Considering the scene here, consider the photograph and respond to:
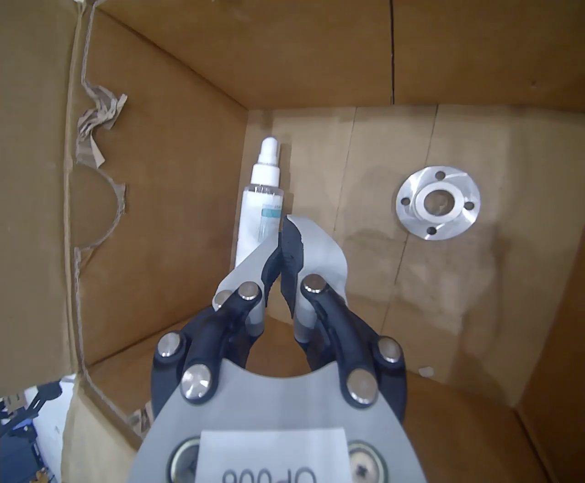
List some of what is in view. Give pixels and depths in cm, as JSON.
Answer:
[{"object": "metal flange", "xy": [438, 201], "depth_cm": 16.1}, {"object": "white spray bottle", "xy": [262, 201], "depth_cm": 19.5}]

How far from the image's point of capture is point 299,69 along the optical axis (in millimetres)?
148

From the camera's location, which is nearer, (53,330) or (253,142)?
(53,330)

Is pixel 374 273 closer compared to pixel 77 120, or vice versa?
pixel 77 120

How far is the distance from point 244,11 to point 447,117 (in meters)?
0.15

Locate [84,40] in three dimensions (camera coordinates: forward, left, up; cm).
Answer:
(10.6, 11.0, 10.6)

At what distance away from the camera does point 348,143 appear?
7.45 inches

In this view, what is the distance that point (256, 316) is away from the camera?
83 millimetres

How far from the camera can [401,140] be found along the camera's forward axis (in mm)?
171

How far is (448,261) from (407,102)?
0.13 metres

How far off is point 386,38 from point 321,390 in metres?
0.16

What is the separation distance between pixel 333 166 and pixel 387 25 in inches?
4.14

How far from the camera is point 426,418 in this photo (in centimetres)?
14.4

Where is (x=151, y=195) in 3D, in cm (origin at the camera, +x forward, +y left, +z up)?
(16.0, 9.9, 2.7)

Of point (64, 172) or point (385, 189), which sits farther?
point (385, 189)

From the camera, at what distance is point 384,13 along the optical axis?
95 millimetres

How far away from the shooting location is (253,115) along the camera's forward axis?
0.23m

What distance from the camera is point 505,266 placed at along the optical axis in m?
0.15
